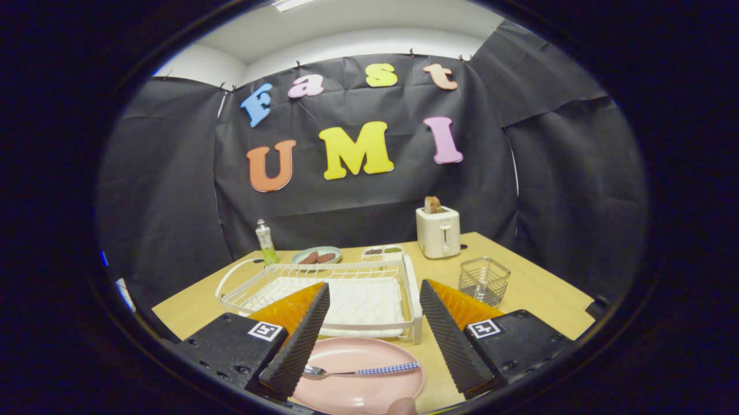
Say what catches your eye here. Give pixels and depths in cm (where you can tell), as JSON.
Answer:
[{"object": "cream toaster", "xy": [439, 230], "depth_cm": 56.0}, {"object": "wire basket", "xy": [484, 280]}, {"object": "pink plate", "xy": [358, 381]}, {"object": "white dish rack", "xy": [346, 291], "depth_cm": 42.3}, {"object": "green-capped bottle", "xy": [266, 241], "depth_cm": 65.3}, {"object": "divided dish", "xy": [382, 252], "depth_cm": 70.4}]

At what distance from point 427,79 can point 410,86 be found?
0.486 ft

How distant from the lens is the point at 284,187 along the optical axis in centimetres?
89.8

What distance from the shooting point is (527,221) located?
771mm

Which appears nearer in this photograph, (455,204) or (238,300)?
(238,300)

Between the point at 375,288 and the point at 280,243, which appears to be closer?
the point at 375,288

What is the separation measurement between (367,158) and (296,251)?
2.124 feet

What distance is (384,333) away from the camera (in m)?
0.24

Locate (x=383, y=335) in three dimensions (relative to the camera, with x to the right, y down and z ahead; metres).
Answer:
(0.014, 0.231, 0.240)

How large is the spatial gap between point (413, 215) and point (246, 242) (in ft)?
3.23

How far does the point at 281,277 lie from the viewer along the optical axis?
1.654 ft

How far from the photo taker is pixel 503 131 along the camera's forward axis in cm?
79.1

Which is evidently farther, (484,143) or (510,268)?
(484,143)

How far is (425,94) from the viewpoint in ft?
2.74

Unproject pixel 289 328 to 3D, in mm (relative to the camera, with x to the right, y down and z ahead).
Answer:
(-46, 72, 72)

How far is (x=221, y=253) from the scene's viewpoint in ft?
2.59

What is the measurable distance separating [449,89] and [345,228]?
113.5 centimetres

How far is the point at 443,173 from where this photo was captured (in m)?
0.89
